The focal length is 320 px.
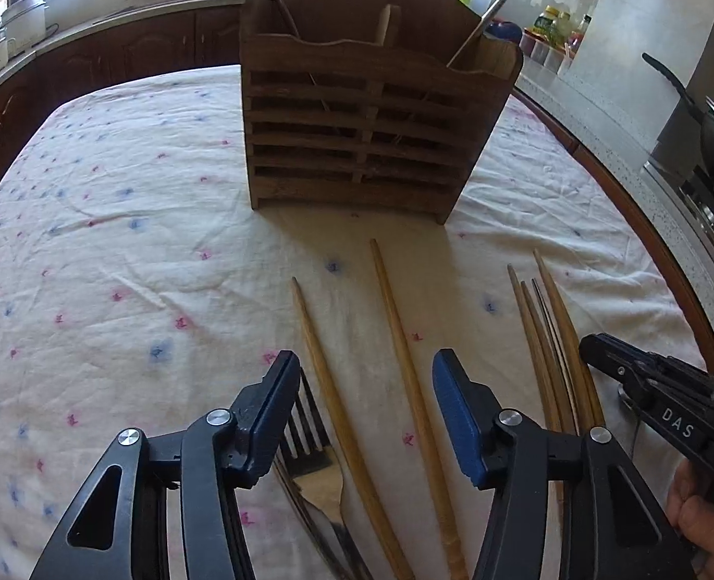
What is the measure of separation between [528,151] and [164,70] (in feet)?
3.960

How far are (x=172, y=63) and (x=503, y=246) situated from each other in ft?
4.075

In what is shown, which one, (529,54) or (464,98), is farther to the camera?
(529,54)

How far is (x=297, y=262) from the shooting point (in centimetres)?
18.4

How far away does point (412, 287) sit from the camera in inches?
7.45

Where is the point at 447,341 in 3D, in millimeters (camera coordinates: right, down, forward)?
(50, 29, 173)

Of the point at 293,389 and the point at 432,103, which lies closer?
the point at 293,389

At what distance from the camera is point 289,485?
4.65 inches

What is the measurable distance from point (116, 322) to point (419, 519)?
7.16 inches

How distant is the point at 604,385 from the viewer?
0.169 metres

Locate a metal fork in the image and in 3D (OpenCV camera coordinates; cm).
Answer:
[316, 459], at (-1.8, 7.5, 12.7)

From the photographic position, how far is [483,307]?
191mm

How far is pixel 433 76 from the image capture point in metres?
0.135

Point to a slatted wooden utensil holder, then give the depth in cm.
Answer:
(369,125), 16.0 cm

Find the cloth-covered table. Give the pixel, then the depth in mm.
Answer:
(118, 224), 175 mm

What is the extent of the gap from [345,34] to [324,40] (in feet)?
0.044

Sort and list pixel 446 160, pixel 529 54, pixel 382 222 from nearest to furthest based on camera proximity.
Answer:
pixel 446 160, pixel 382 222, pixel 529 54

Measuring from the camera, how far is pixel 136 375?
12.8cm

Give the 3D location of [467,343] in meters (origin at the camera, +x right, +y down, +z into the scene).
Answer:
(0.063, 0.031, 0.174)

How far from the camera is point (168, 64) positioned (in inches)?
31.42
